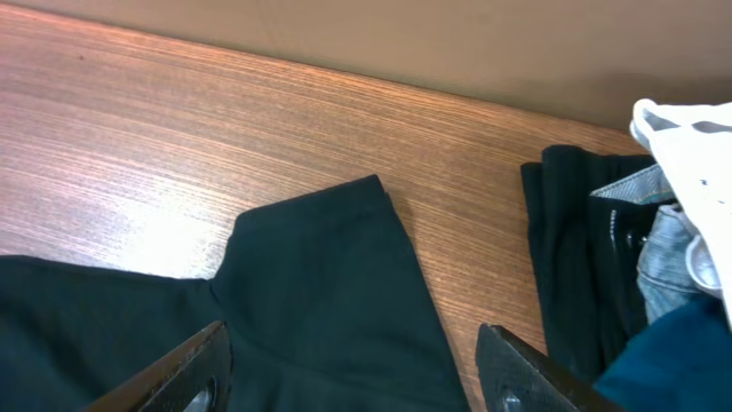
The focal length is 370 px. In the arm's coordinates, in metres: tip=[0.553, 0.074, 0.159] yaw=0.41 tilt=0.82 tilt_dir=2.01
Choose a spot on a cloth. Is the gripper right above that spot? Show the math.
Cloth: pixel (669, 375)
Going straight down, the gripper lands at: (369, 352)
Offset right in the image ~ 0.135 m
Offset up in the image ~ -0.010 m
Image right, in the arm's axes = (cos(yaw), sin(yaw)) = (cos(0.41), sin(0.41)) = (0.917, 0.399)
Image up, in the arm's axes = (-sin(yaw), cos(yaw)) = (-0.399, 0.917)
Move = offset right * image right + offset up * image up = 0.135 * (0.917, 0.399) + (-0.010) * (-0.399, 0.917) = (0.128, 0.045) m
Target = tip + move = (0.553, 0.074) + (0.128, 0.045) = (0.681, 0.119) m
Length of the move = sqrt(0.128**2 + 0.045**2) = 0.136 m
Lined up (within 0.02 m)? 0.136 >= 0.02, so no
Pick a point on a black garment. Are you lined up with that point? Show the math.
Black garment: pixel (316, 292)
Going straight down, the gripper lands at: (369, 352)
Offset right in the image ~ -0.038 m
Offset up in the image ~ 0.040 m
Image right, in the arm's axes = (cos(yaw), sin(yaw)) = (cos(0.41), sin(0.41)) = (0.917, 0.399)
Image up, in the arm's axes = (-sin(yaw), cos(yaw)) = (-0.399, 0.917)
Move = offset right * image right + offset up * image up = -0.038 * (0.917, 0.399) + 0.040 * (-0.399, 0.917) = (-0.051, 0.022) m
Target = tip + move = (0.553, 0.074) + (-0.051, 0.022) = (0.502, 0.096) m
Length of the move = sqrt((-0.051)**2 + 0.022**2) = 0.056 m
Lined up (within 0.02 m)? 0.056 >= 0.02, so no
